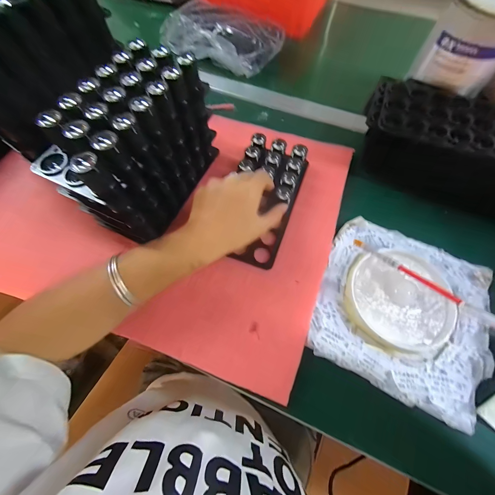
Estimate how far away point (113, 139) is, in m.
0.23
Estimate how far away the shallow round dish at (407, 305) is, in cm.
27.4
